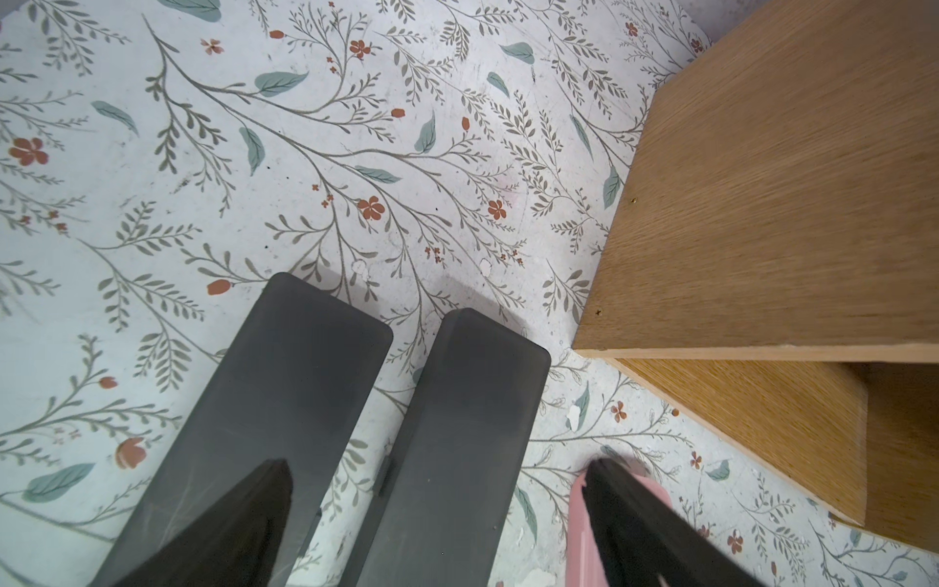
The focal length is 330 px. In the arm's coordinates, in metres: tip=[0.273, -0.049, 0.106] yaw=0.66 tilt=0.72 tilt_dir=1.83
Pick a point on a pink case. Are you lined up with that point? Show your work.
Pink case: pixel (585, 567)
Spot straight below the gripper: (390, 417)
Gap right in the picture ≈ 0.121 m
Gap up in the picture ≈ -0.089 m
Picture right, in the arm's axes = (cos(yaw), sin(yaw)) = (cos(0.66), sin(0.66)) = (0.790, 0.613)
Picture up, in the arm's axes = (-sin(yaw), cos(yaw)) = (-0.613, 0.790)
Move = gap right × picture right + gap up × picture up = 0.121 × (0.790, 0.613) + (-0.089) × (-0.613, 0.790) = (0.150, 0.004) m
Target = tip + move = (0.273, -0.049) + (0.150, 0.004) = (0.423, -0.045) m
Distance to move = √(0.150² + 0.004²) = 0.150 m
Lined up (within 0.02 m)? 0.150 ≥ 0.02, so no
